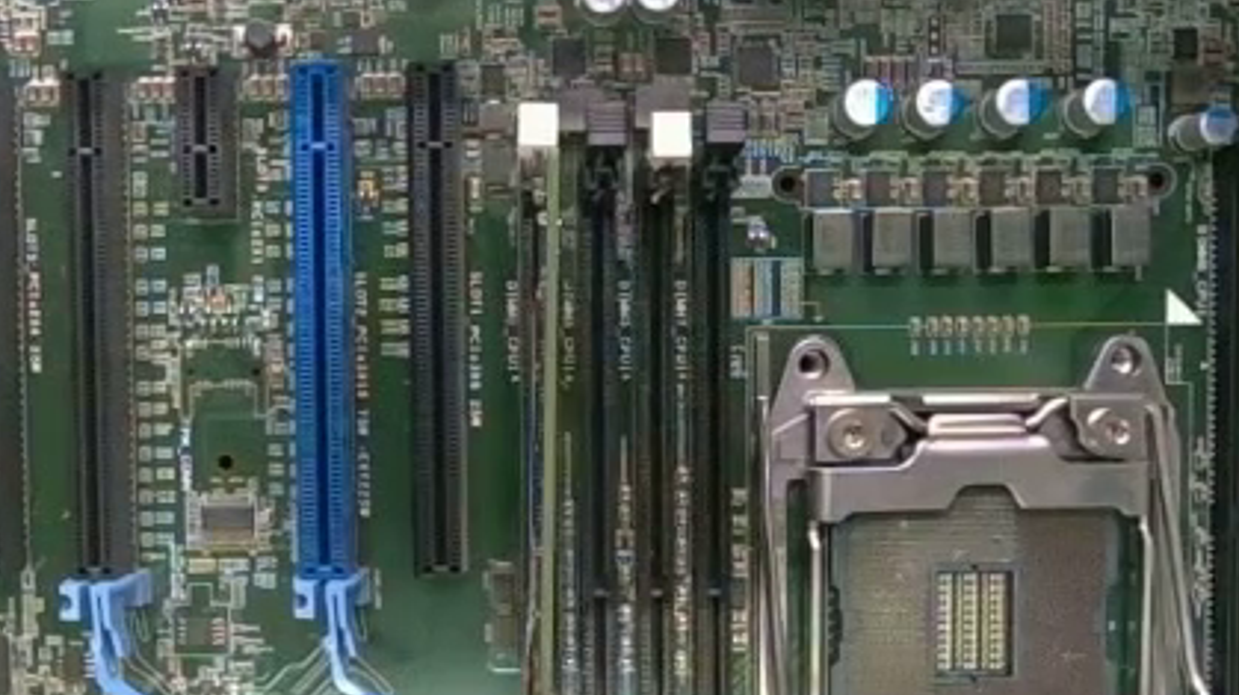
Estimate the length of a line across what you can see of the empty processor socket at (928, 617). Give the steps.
Real size ≈ 7.7 cm
Endpoints: (761, 616), (1178, 620)
Size in the image = √((1178 - 761)² + (620 - 616)²) = 417 px
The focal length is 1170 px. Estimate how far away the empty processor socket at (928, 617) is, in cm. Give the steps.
Depth = focal length · real size / size in the image = 1170 · 7.7 / 417 = 21.6 cm
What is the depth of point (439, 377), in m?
0.204
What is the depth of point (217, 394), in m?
0.214
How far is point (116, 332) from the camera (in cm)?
21.2
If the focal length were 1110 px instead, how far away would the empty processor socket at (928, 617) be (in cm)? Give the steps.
Depth = focal length · real size / size in the image = 1110 · 7.7 / 417 = 20.5 cm
